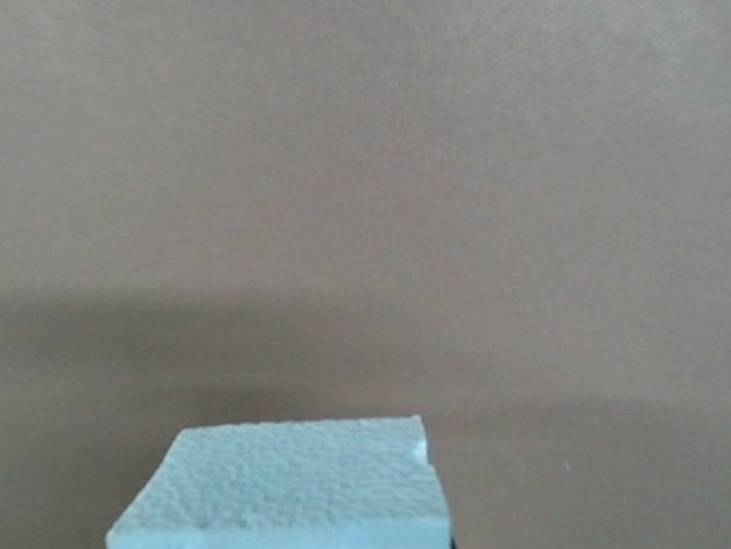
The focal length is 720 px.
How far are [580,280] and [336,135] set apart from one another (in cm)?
11.4

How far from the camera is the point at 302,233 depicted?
0.290 meters

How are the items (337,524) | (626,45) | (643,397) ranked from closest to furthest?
(337,524) < (626,45) < (643,397)

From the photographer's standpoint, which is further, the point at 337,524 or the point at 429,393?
the point at 429,393

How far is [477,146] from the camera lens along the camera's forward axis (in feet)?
0.927

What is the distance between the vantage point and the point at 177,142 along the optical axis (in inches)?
11.25

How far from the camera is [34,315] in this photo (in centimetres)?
30.0

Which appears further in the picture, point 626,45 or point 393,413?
point 393,413

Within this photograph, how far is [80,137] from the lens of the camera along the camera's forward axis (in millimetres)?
287

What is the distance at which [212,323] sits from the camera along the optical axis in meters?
0.298

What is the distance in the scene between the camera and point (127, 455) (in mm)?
309

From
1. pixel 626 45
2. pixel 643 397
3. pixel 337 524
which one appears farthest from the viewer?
pixel 643 397

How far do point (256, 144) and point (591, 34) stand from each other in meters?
0.134

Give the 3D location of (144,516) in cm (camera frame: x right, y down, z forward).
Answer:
(-3.9, 4.3, 12.2)

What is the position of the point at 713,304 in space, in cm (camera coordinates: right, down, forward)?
(13.8, 1.2, 28.9)

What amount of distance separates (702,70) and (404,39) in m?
0.113

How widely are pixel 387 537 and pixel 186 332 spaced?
0.649 ft

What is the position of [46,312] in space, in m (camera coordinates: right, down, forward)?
(-0.137, 0.016, 0.299)

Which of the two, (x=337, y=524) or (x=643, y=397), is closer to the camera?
(x=337, y=524)

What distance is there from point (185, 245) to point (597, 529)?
213 millimetres

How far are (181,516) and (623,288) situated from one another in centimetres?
21.8

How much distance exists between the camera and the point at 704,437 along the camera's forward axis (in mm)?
298

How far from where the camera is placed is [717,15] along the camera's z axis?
272 millimetres
